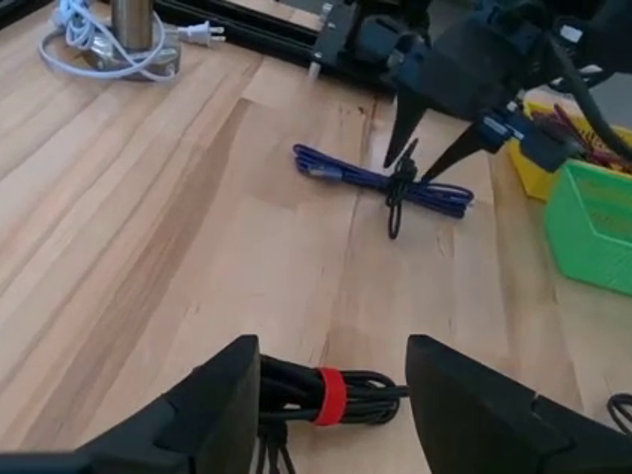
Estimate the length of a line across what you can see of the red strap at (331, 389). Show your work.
Real size ≈ 2.9 cm
Edge pixels: (330, 424), (333, 368)
Size in the image = √((333 − 330)² + (424 − 368)²) = 56 px
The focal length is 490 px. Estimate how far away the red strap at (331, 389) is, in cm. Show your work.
Distance from the camera = focal length × real size ÷ size in the image = 490 × 2.9 ÷ 56 = 25.4 cm
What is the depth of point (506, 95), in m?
0.320
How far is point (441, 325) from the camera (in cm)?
35.8
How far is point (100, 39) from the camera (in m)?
0.459
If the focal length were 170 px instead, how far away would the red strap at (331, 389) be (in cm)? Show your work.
Distance from the camera = focal length × real size ÷ size in the image = 170 × 2.9 ÷ 56 = 8.8 cm
